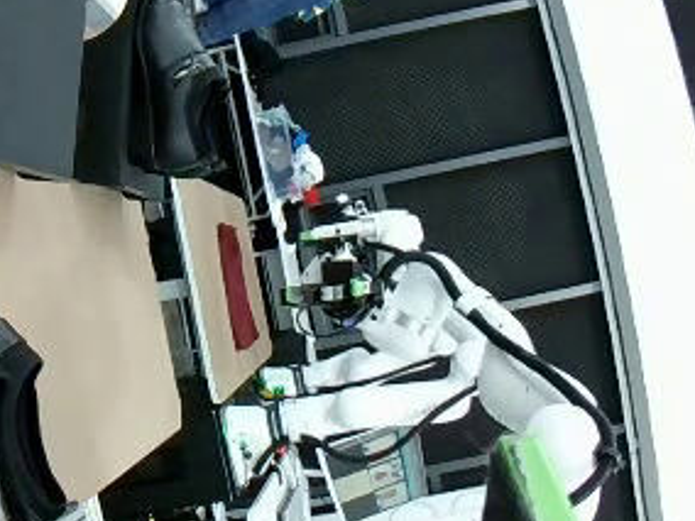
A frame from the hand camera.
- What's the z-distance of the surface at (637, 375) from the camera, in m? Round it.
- Roughly 4.86 m
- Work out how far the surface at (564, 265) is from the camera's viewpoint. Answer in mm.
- Roughly 5000 mm
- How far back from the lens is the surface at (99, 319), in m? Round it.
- Roughly 0.99 m
